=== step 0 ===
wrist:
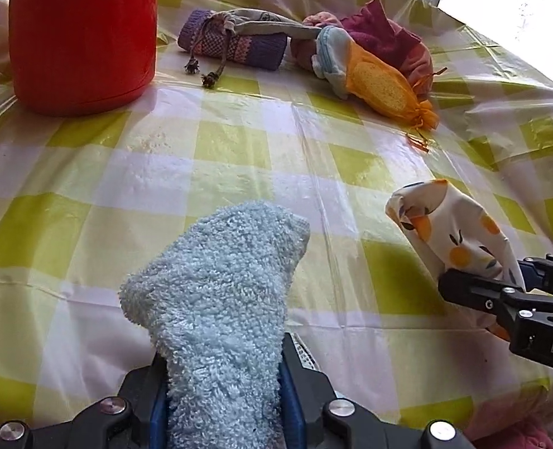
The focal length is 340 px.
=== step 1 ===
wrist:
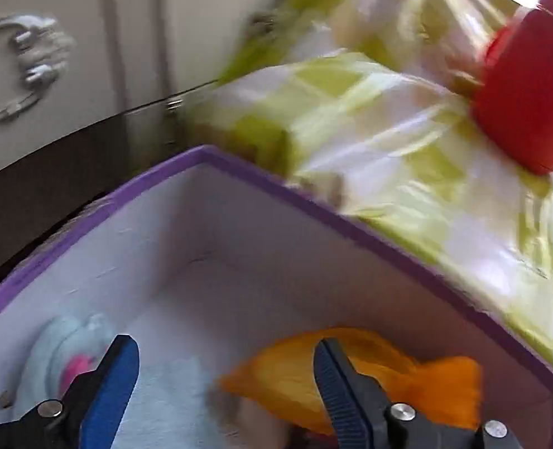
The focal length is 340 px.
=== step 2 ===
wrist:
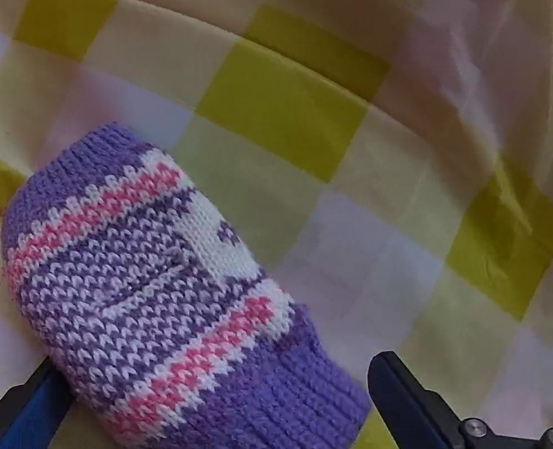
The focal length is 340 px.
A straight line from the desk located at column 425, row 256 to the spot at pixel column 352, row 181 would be 0.041 m long.
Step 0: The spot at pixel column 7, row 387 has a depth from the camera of 0.099 m.
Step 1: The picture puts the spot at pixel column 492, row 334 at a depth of 0.165 m.
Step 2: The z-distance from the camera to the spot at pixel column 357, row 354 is 0.125 m.
